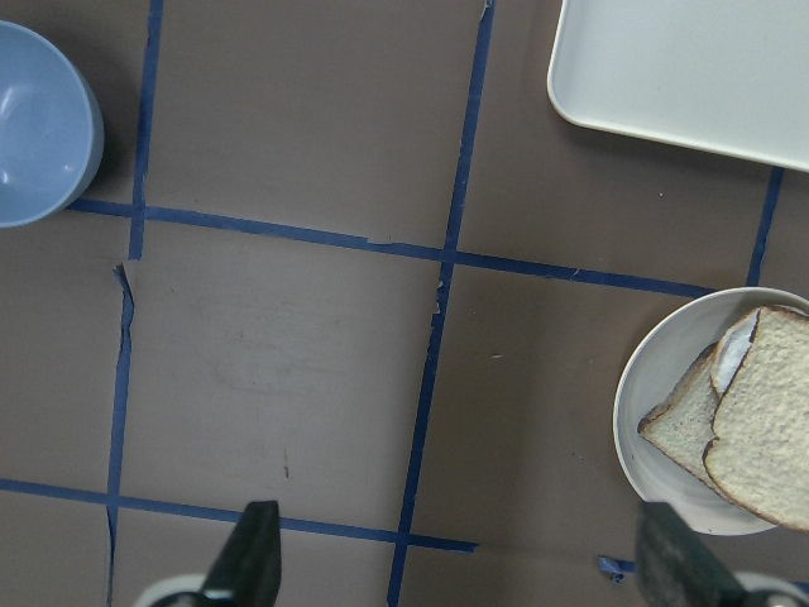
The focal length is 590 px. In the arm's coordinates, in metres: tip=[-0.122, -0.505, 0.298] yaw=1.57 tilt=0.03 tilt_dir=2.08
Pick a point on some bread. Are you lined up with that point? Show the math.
Bread: pixel (756, 455)
Where the gripper would land: (417, 339)
Gap right in the image ≈ 0.264 m
Gap up in the image ≈ -0.094 m
Image right, in the arm's axes = (cos(yaw), sin(yaw)) = (cos(1.57), sin(1.57)) = (0.001, 1.000)
Image up, in the arm's axes = (-sin(yaw), cos(yaw)) = (-1.000, 0.001)
Move = gap right × image right + gap up × image up = 0.264 × (0.001, 1.000) + (-0.094) × (-1.000, 0.001) = (0.094, 0.264) m
Goal = tip + move = (-0.122, -0.505) + (0.094, 0.264) = (-0.028, -0.241) m
Length of the move = √(0.094² + 0.264²) = 0.280 m
Lined up (within 0.02 m)? 0.280 ≥ 0.02, so no
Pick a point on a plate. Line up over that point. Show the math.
Plate: pixel (692, 328)
Where the gripper would land: (417, 339)
Gap right in the image ≈ 0.216 m
Gap up in the image ≈ 0.006 m
Image right, in the arm's axes = (cos(yaw), sin(yaw)) = (cos(1.57), sin(1.57)) = (0.001, 1.000)
Image up, in the arm's axes = (-sin(yaw), cos(yaw)) = (-1.000, 0.001)
Move = gap right × image right + gap up × image up = 0.216 × (0.001, 1.000) + 0.006 × (-1.000, 0.001) = (-0.006, 0.216) m
Goal = tip + move = (-0.122, -0.505) + (-0.006, 0.216) = (-0.128, -0.289) m
Length of the move = √((-0.006)² + 0.216²) = 0.216 m
Lined up to begin with (within 0.02 m)? 0.216 ≥ 0.02, so no
